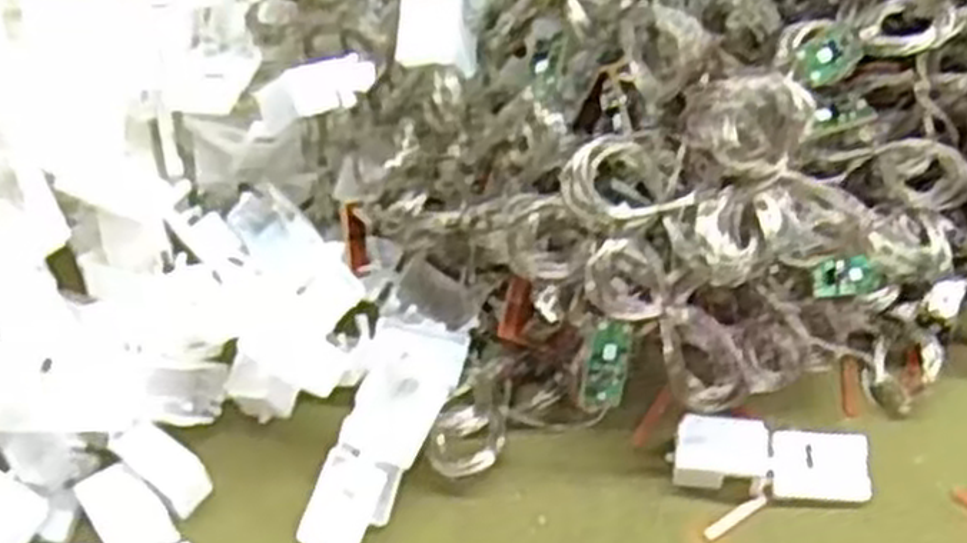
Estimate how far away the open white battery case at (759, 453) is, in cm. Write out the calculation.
Endpoints: (674, 448), (870, 474)
True size ≈ 5.5 cm
Apparent size = √((870 - 674)² + (474 - 448)²) = 198 px
Focal length ≈ 1110 px
Depth = focal length · true size / apparent size = 1110 · 5.5 / 198 = 30.8 cm
